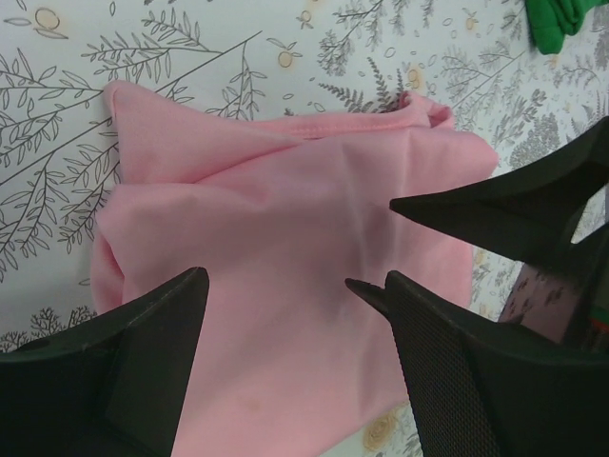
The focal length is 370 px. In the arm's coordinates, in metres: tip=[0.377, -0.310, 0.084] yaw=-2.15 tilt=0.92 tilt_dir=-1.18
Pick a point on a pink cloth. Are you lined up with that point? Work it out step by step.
Pink cloth: pixel (276, 205)
Spot straight below the gripper: (232, 253)
Offset right in the image ≈ 0.023 m
Offset up in the image ≈ 0.025 m
Image right, in the arm's axes = (cos(yaw), sin(yaw)) = (cos(-2.15), sin(-2.15)) = (-0.547, -0.837)
Image up, in the arm's axes = (-sin(yaw), cos(yaw)) = (0.837, -0.547)
Move = offset right · image right + offset up · image up = 0.023 · (-0.547, -0.837) + 0.025 · (0.837, -0.547) = (0.008, -0.033) m
Goal = tip + move = (0.377, -0.310) + (0.008, -0.033) = (0.385, -0.343) m
Distance to move = √(0.008² + (-0.033)²) = 0.034 m
Lined up (within 0.02 m)? 0.034 ≥ 0.02, so no
